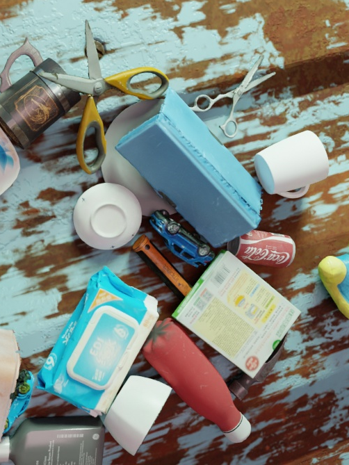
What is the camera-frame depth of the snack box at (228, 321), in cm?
99.3
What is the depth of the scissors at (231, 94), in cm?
98.4
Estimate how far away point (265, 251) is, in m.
0.985
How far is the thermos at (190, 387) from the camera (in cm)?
100.4
